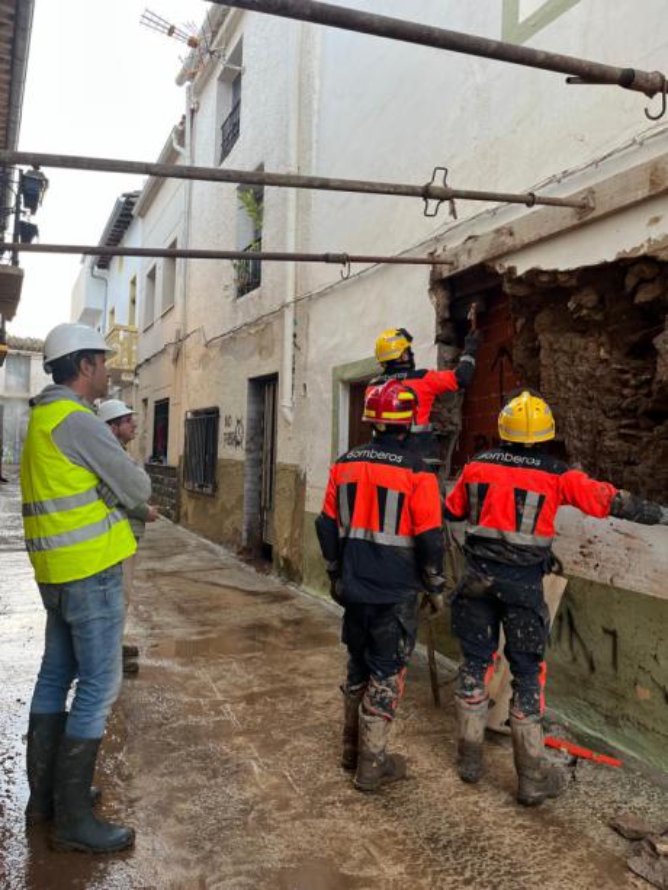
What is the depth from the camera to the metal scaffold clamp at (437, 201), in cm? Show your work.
Edge pixels: (434, 166), (436, 216)
Real size parallel to the image plane ~ 24.4 cm
Size in pixels = sqrt((436 - 434)**2 + (216 - 166)**2) = 50 px
Focal length ~ 680 px
Distance = focal length * real size / size in pixels = 680 * 24.4 / 50 = 331.8 cm
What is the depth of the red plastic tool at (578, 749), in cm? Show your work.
Edge pixels: (544, 739), (620, 767)
Real size parallel to the image plane ~ 38.6 cm
Size in pixels = sqrt((620 - 544)**2 + (767 - 739)**2) = 81 px
Distance = focal length * real size / size in pixels = 680 * 38.6 / 81 = 324.0 cm
